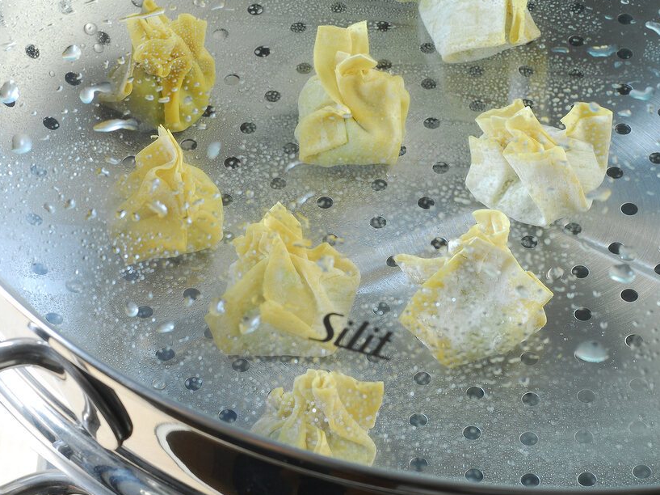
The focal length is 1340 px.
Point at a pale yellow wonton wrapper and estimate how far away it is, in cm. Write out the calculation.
Position in the image: (473, 295)
Opposite edges: (429, 349), (509, 222)
Size in the image = √((509 − 429)² + (349 − 222)²) = 150 px
Real size ≈ 5.0 cm
Distance from the camera = focal length × real size ÷ size in the image = 1340 × 5.0 ÷ 150 = 44.7 cm
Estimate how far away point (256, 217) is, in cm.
46.6
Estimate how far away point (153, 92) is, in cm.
47.8
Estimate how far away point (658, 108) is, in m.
0.49
